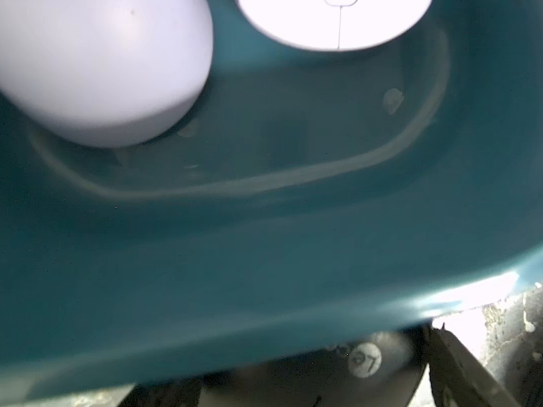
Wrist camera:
Question: What depth would a depth sensor at the camera report for the point at column 193, row 381? I need it in cm. No need to be exact. Spell it out.
Answer: ten centimetres

Question: how far away is the point at column 417, row 383 from the camera in this shot
I need it in cm. No need to be exact. Spell it out.
Answer: nine centimetres

Question: How far is the point at column 228, row 144 from me, looking through this camera? I need it in cm. No need to be exact. Spell it out.
Answer: eleven centimetres

